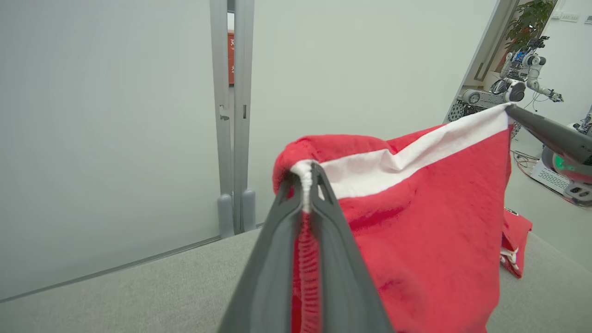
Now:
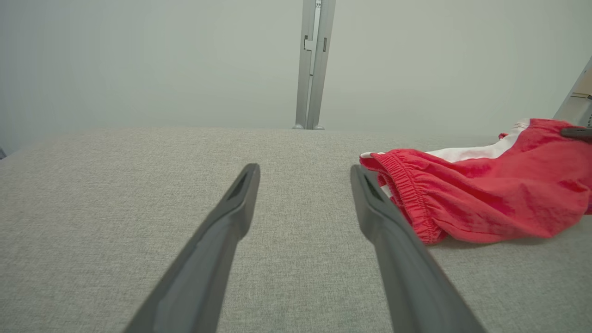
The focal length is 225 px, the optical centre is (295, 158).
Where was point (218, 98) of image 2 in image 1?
[112, 191]
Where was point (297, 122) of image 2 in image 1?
[222, 192]
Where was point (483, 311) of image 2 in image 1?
out of view
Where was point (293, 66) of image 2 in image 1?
[210, 138]
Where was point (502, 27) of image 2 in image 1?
[397, 78]
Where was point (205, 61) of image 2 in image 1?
[82, 152]
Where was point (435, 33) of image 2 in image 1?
[348, 90]
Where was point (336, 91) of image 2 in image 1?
[262, 154]
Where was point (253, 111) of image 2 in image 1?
[166, 194]
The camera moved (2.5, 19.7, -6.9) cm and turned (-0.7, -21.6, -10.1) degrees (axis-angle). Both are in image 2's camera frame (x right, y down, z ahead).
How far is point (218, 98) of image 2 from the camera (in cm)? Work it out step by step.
Match in image 1: (112, 191)
Lens distortion: small
Corrected for the turn = (112, 191) rotated by (0.7, 21.6, 10.1) degrees = (222, 162)
Parallax in y = 162 − 98 = 64 px
Pixels from centre = 162 − 158 = 4 px
Depth = (focal length × move down − pixels from centre × move ahead) ÷ parallax = (225 × 19.7 − 4 × (-6.9)) ÷ 64 = (4432.5 − (-27.6)) ÷ 64 = 4460.1 ÷ 64 = 69.7 cm
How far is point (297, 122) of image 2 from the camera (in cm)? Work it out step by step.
Match in image 1: (222, 192)
Lens distortion: small
Corrected for the turn = (222, 192) rotated by (0.7, 21.6, 10.1) degrees = (305, 182)
Parallax in y = 182 − 122 = 60 px
Pixels from centre = 182 − 158 = 24 px
Depth = (focal length × move down − pixels from centre × move ahead) ÷ parallax = (225 × 19.7 − 24 × (-6.9)) ÷ 60 = (4432.5 − (-165.6)) ÷ 60 = 4598.1 ÷ 60 = 76.6 cm
